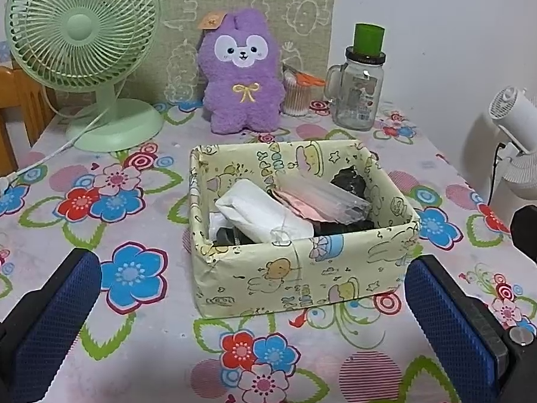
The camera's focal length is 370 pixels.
What horizontal direction, left or right, takes the purple plush bunny @ x=238, y=57 to the green lid @ x=367, y=40 in this picture? Return JSON.
=> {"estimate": "right"}
Which horizontal direction in the frame leads the green lid @ x=367, y=40 to the green desk fan @ x=82, y=14? Return JSON.
=> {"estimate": "left"}
Moving the purple plush bunny @ x=238, y=57 so it sits at the green desk fan @ x=82, y=14: farther from the camera, or closer to the camera? Return JSON.
=> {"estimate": "closer"}
